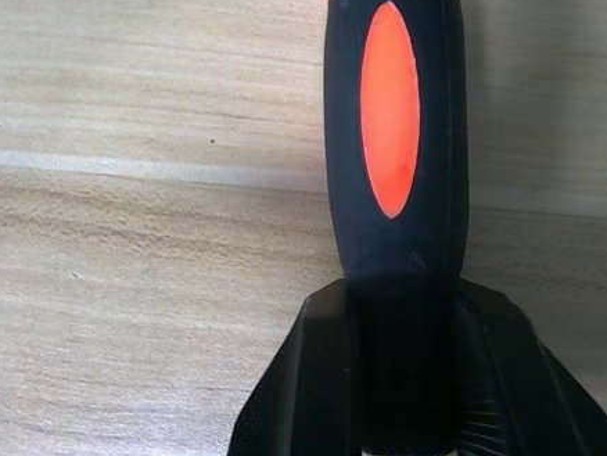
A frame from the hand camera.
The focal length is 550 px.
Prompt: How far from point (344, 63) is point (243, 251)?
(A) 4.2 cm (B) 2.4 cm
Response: A

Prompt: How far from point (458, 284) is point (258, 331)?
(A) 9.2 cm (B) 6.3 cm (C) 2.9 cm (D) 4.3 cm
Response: D

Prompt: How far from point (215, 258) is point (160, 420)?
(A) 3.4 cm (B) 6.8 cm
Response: A

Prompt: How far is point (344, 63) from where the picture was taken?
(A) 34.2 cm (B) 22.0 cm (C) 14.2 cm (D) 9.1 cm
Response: D

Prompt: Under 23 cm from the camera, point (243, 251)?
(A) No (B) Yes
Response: B

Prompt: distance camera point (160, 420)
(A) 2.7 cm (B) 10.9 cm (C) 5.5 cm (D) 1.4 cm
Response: B

